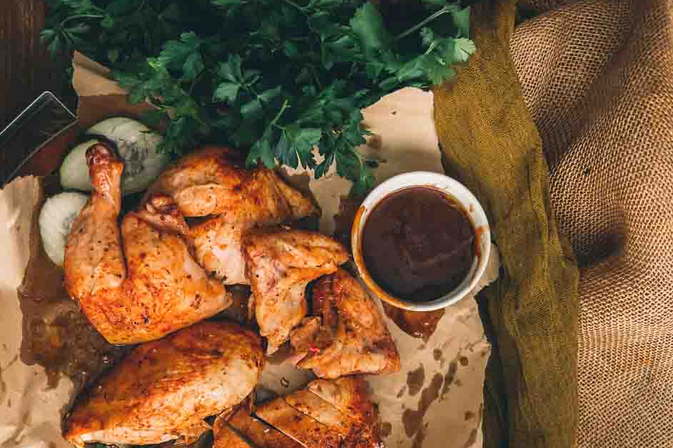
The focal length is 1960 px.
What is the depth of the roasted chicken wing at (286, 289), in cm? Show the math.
Edge pixels: (271, 228), (271, 354)
Real size ≈ 8.2 cm
Size in pixels = 354 - 228 = 126 px
Distance = focal length · real size / size in pixels = 1960 · 8.2 / 126 = 127.6 cm
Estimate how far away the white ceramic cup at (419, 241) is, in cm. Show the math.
Edge pixels: (421, 171), (421, 313)
Real size ≈ 9.3 cm
Size in pixels = 313 - 171 = 142 px
Distance = focal length · real size / size in pixels = 1960 · 9.3 / 142 = 128.4 cm
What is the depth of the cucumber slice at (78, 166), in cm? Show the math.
Edge pixels: (90, 139), (82, 192)
Real size ≈ 3.5 cm
Size in pixels = √((90 - 82)² + (192 - 139)²) = 54 px
Distance = focal length · real size / size in pixels = 1960 · 3.5 / 54 = 127.0 cm
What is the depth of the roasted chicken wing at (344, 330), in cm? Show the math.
Edge pixels: (342, 268), (342, 377)
Real size ≈ 7.2 cm
Size in pixels = 377 - 268 = 109 px
Distance = focal length · real size / size in pixels = 1960 · 7.2 / 109 = 129.5 cm
